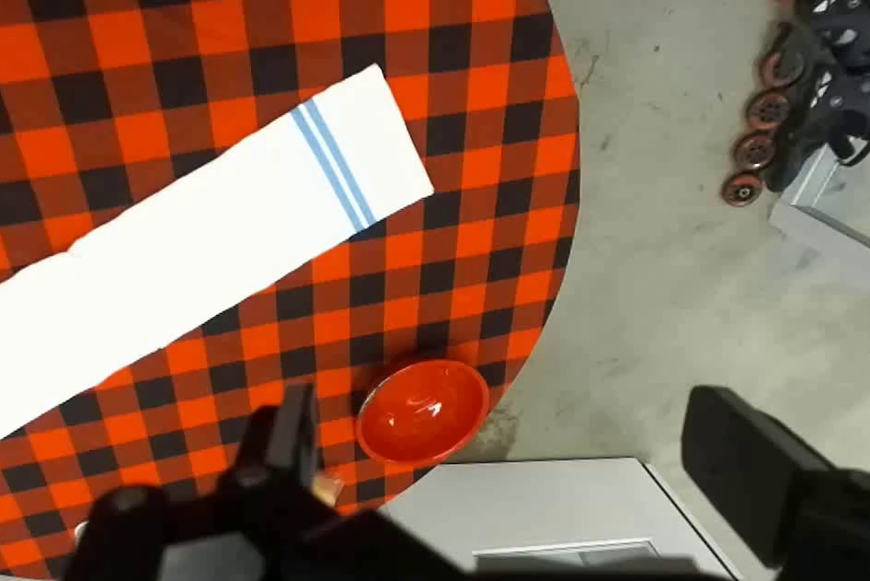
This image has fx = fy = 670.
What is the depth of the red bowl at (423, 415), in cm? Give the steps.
Actual size: about 16.5 cm
Edges: (366, 452), (479, 372)
Size in the image = sqrt((479 - 366)^2 + (452 - 372)^2) = 138 px
Distance from the camera = focal length * actual size / size in the image = 670 * 16.5 / 138 = 80.1 cm
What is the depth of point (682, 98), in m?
1.620
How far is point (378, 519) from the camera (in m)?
0.097
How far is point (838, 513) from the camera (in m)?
0.108
